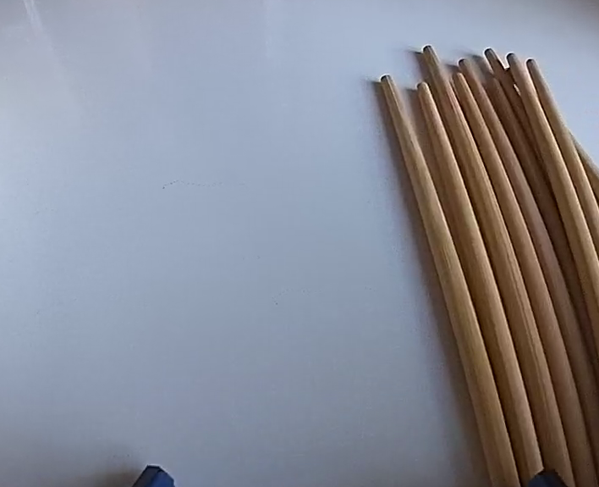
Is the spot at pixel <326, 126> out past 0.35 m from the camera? no
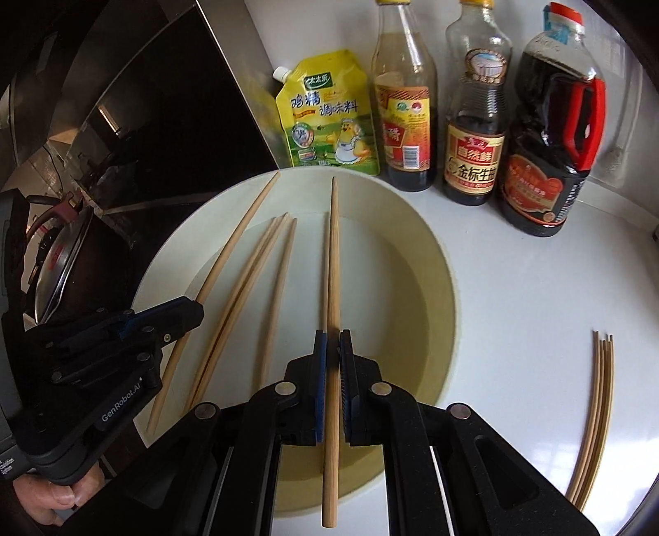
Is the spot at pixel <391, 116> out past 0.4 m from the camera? no
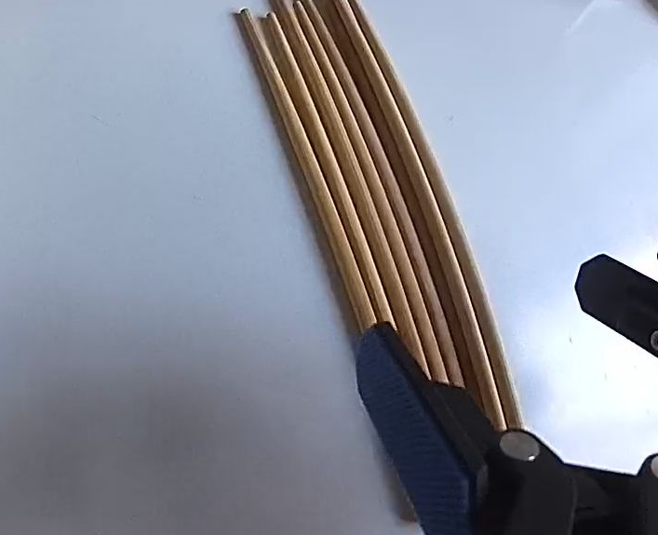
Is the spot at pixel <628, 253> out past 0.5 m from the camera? no
